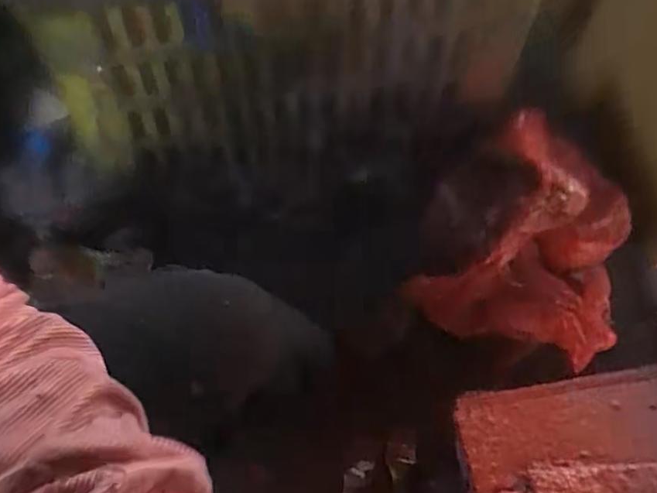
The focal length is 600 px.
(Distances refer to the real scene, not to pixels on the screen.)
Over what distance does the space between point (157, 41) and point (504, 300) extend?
44.2cm

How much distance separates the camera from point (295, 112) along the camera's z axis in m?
0.696

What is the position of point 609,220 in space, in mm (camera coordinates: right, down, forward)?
(302, -27, 673)

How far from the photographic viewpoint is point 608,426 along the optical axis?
49.6 cm

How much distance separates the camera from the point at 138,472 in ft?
0.825

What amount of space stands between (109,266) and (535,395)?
0.596 m

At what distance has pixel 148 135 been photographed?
71.5cm

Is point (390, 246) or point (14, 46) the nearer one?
point (14, 46)

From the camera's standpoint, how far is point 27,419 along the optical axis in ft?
0.895

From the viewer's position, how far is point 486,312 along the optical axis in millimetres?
619

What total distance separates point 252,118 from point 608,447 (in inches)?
19.88

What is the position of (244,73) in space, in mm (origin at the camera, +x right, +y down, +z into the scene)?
(-90, -184, 635)

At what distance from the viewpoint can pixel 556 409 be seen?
0.500 meters

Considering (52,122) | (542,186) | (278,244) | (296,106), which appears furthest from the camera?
(278,244)

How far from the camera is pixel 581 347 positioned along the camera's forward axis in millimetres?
644

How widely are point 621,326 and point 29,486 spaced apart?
73.2cm

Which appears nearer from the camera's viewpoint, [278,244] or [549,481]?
[549,481]

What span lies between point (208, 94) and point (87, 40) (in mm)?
144

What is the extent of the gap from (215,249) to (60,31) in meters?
0.377

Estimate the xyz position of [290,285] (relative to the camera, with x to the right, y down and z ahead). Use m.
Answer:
(-0.058, 0.058, 0.896)

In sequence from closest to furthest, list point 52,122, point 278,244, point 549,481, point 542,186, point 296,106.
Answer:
1. point 549,481
2. point 542,186
3. point 296,106
4. point 52,122
5. point 278,244

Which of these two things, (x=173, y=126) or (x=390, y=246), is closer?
(x=173, y=126)

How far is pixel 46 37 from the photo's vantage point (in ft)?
1.849
